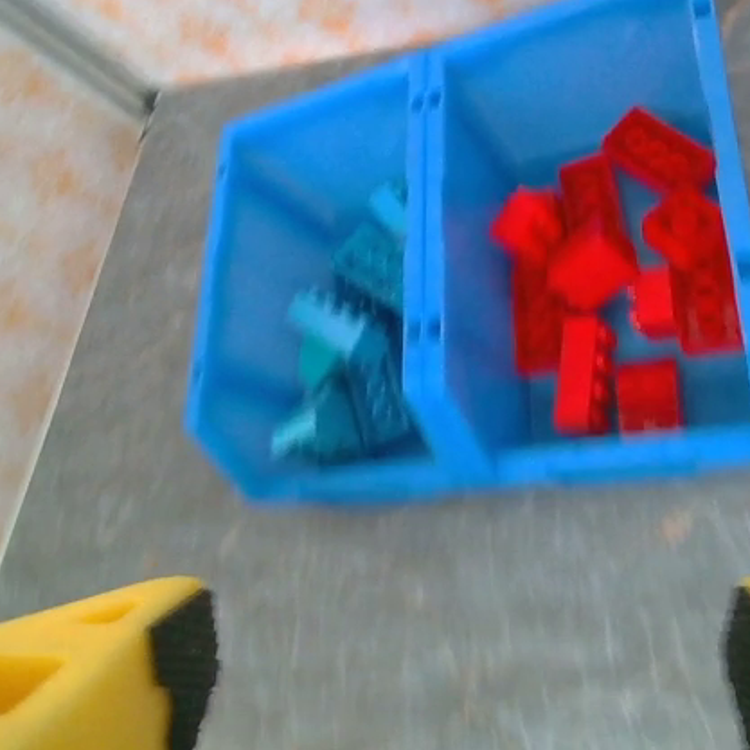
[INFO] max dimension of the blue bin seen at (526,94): 25cm
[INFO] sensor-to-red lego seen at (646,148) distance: 42cm
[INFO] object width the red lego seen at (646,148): 4cm
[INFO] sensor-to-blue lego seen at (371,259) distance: 45cm
